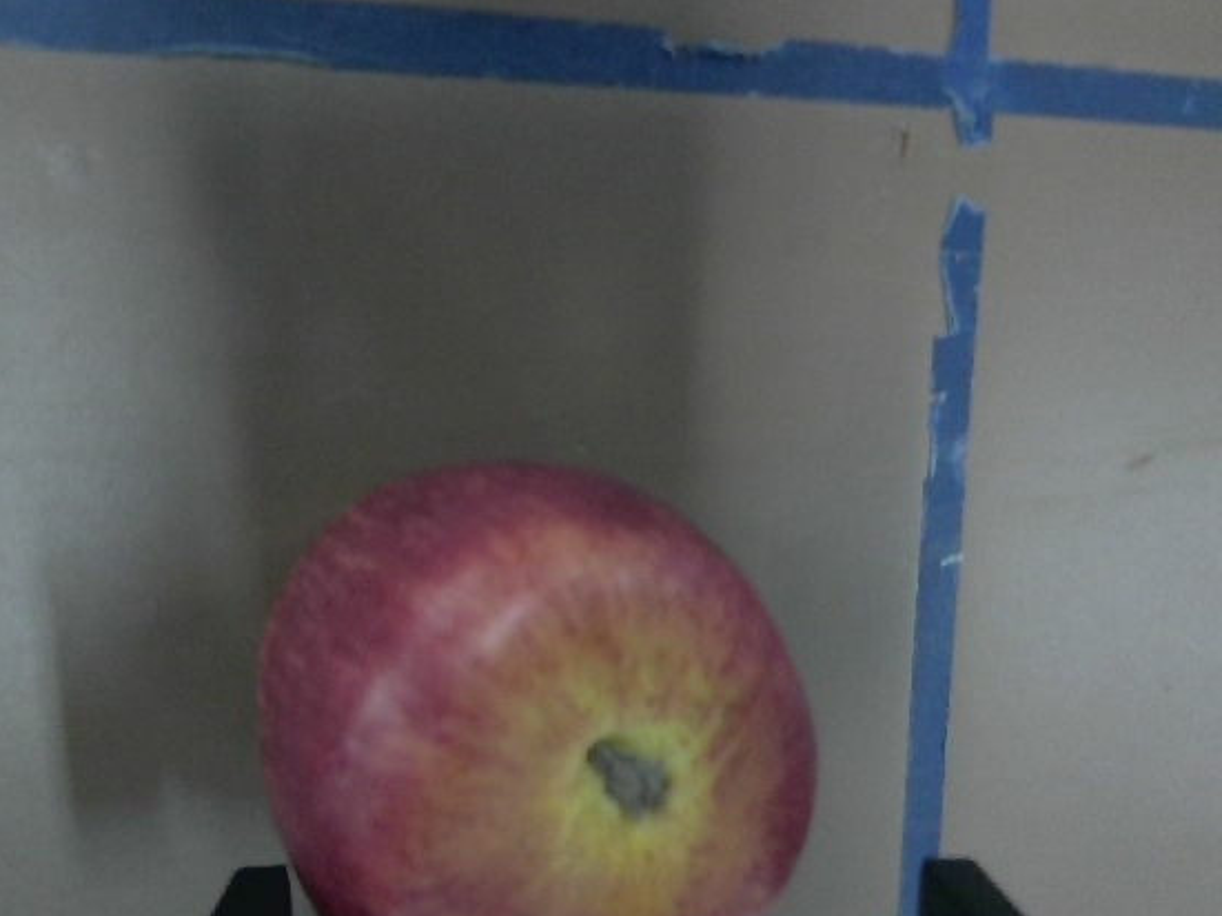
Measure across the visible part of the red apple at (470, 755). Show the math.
Physical size ≈ 7.1 cm
Endpoints: (265, 769), (813, 732)
Apparent size = √((813 − 265)² + (769 − 732)²) = 549 px
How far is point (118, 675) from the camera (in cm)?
16.3
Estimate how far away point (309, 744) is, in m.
0.122
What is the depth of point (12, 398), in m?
0.151
